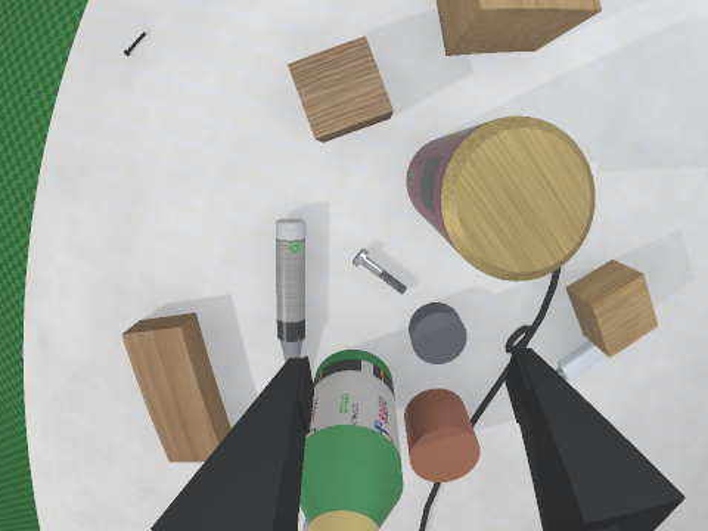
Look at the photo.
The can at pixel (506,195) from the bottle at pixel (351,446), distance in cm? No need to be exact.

12 cm

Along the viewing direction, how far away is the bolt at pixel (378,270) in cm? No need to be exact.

26 cm

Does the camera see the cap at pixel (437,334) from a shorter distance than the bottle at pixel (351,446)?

no

